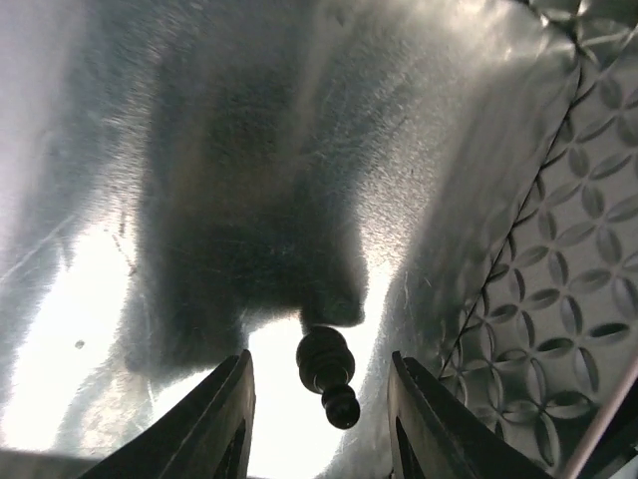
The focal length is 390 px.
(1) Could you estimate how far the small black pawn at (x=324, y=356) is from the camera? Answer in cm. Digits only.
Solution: 10.0
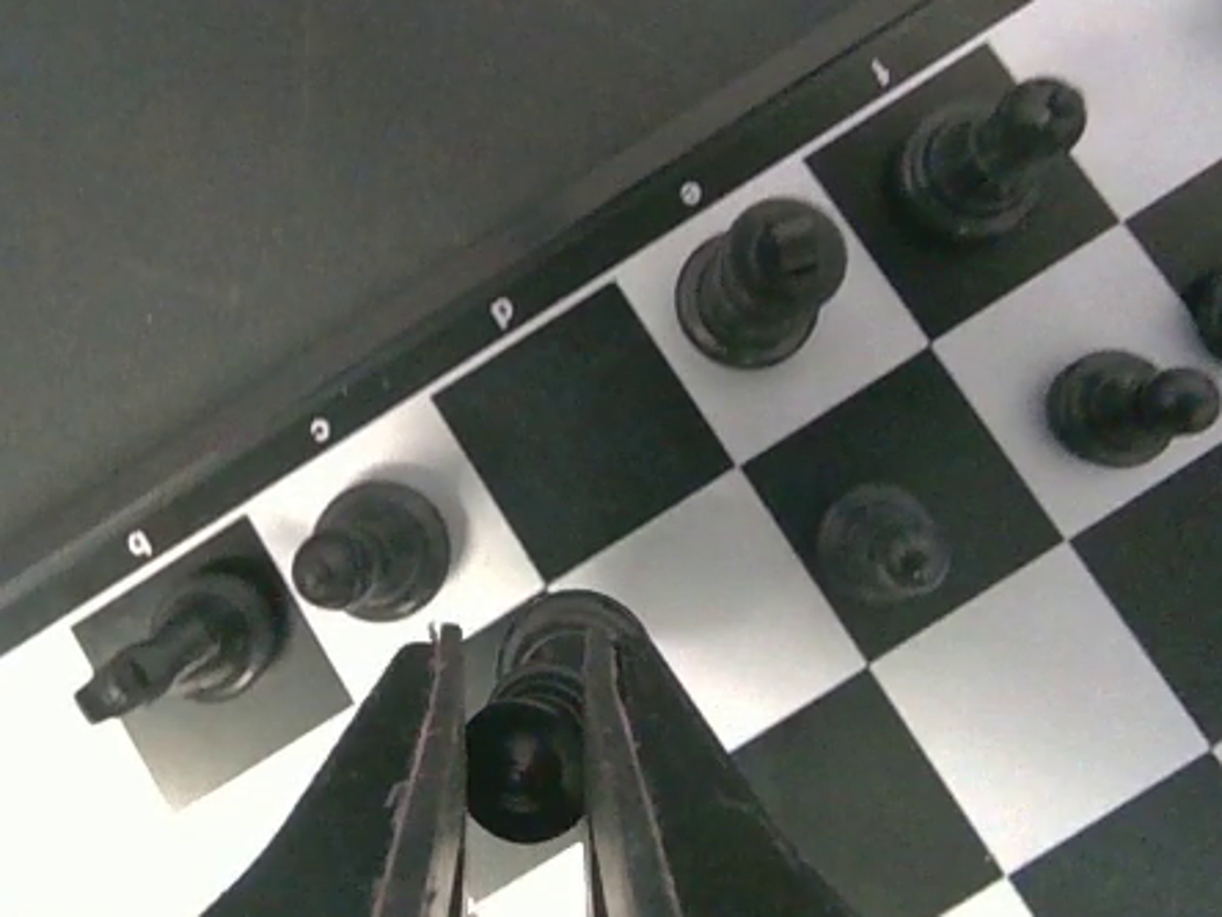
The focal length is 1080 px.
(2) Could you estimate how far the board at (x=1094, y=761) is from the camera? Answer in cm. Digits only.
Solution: 14.0
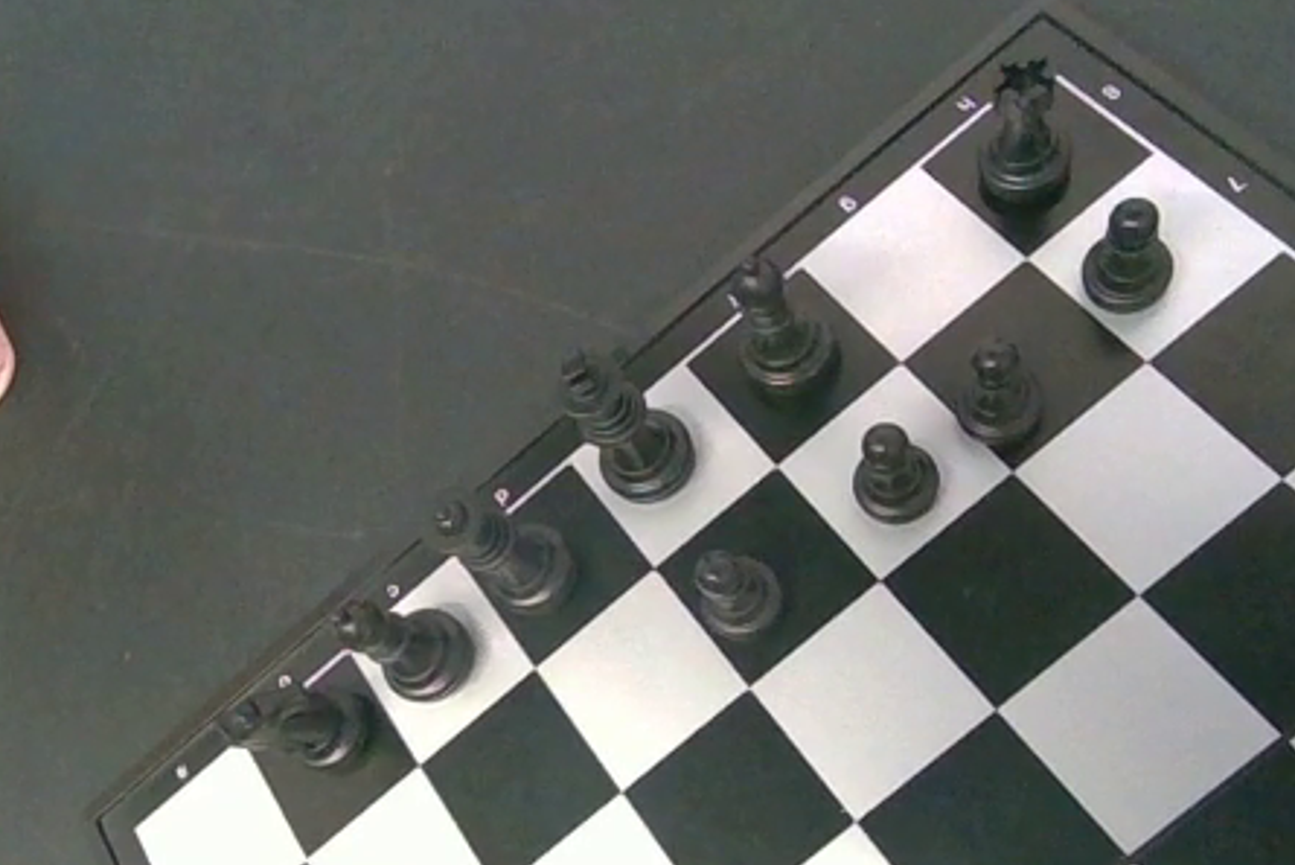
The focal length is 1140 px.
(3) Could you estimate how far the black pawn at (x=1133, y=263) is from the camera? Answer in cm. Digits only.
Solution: 20.4
